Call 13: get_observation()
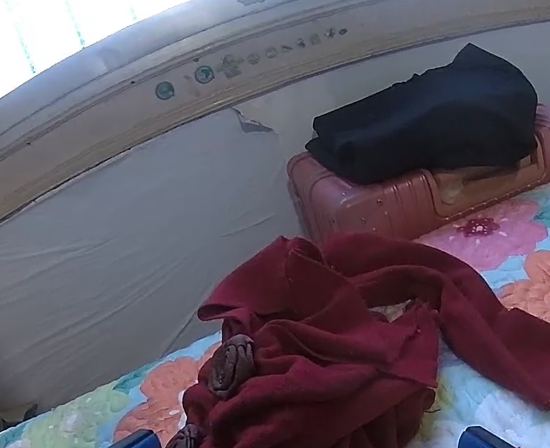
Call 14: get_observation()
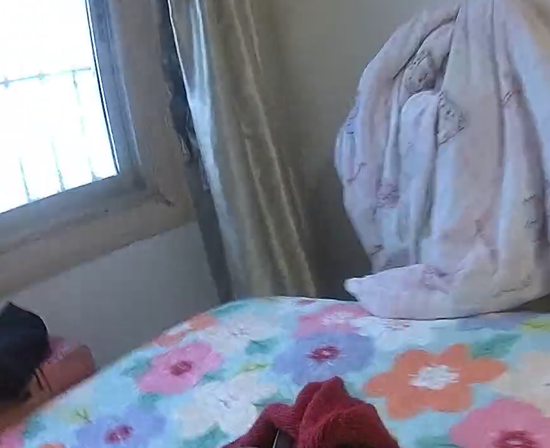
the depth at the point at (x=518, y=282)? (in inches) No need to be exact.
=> 28 inches
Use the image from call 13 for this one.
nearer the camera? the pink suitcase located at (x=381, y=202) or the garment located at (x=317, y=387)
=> the garment
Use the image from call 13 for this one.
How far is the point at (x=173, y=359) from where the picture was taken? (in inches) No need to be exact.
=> 20 inches
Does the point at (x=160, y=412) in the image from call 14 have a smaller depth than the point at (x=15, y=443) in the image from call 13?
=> no
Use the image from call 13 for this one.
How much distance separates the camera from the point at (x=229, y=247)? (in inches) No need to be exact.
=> 34 inches
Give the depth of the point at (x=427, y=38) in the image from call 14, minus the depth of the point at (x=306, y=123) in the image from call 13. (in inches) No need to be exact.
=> 5 inches
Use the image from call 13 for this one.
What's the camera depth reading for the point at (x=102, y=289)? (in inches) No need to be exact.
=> 33 inches
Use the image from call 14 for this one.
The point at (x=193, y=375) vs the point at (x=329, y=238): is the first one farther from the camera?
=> no
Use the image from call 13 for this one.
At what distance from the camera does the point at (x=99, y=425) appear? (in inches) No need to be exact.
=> 18 inches
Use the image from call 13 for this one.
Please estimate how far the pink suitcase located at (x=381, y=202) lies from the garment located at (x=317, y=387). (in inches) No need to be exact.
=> 12 inches
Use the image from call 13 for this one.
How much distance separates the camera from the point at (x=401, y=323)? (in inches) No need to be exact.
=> 15 inches
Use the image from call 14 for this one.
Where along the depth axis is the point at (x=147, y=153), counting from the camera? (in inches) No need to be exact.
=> 55 inches
